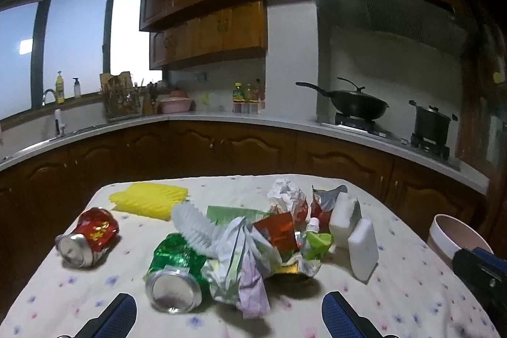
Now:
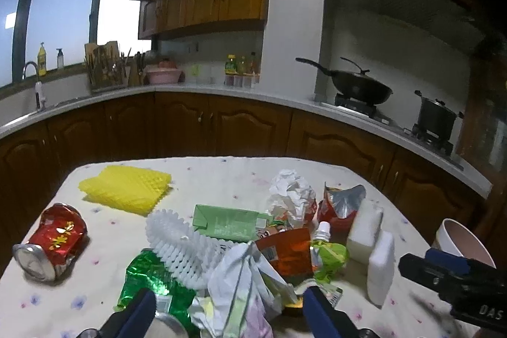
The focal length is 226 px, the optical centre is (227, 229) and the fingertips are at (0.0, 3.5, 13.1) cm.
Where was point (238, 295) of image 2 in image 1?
[235, 251]
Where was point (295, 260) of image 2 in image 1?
[283, 239]
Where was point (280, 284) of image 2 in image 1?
[267, 246]
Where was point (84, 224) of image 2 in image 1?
[116, 224]
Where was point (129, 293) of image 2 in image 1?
[154, 269]
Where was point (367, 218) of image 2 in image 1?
[343, 206]
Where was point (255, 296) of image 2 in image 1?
[248, 251]
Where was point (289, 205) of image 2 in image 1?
[282, 204]
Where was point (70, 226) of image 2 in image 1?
[106, 225]
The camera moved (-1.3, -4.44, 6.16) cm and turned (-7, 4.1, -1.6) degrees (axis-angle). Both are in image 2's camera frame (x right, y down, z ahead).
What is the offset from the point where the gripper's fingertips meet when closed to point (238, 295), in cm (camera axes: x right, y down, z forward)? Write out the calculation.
Match in image 1: (235, 251)
Lens distortion: small
Without the rotation = (235, 251) rotated by (7, -4.1, 1.6) degrees = (219, 223)
Disparity in y = 223 - 295 = -72 px
Pixels from centre = 223 - 229 = -6 px
Depth = (focal length * move down - pixels from centre * move ahead) / disparity = (226 * (-4.44) - (-6) * 6.16) / (-72) = (-1003.44 - (-36.96)) / (-72) = -966.48 / (-72) = 13.4 cm
Right of the camera = (x - centre x) * depth / focal length = (238 - 227) * 13.4 / 226 = 0.7 cm
Down from the camera = (y - centre y) * depth / focal length = (295 - 229) * 13.4 / 226 = 3.9 cm
Offset = (right, down, depth) - fingertips = (0.7, 3.9, 13.4) - (0.0, 3.5, 13.1) = (0.7, 0.4, 0.3) cm
Between the fingers? yes
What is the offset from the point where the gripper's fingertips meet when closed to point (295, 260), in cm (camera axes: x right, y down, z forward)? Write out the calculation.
Match in image 1: (283, 239)
Lens distortion: small
Without the rotation = (283, 239) rotated by (7, -4.1, 1.6) degrees = (266, 213)
Disparity in y = 213 - 260 = -47 px
Pixels from centre = 213 - 229 = -16 px
Depth = (focal length * move down - pixels from centre * move ahead) / disparity = (226 * (-4.44) - (-16) * 6.16) / (-47) = (-1003.44 - (-98.56)) / (-47) = -904.88 / (-47) = 19.3 cm
Right of the camera ~ 6.0 cm
Down from the camera ~ 2.7 cm
Offset = (right, down, depth) - fingertips = (6.0, 2.7, 19.3) - (0.0, 3.5, 13.1) = (6.0, -0.8, 6.2) cm
Between the fingers? no
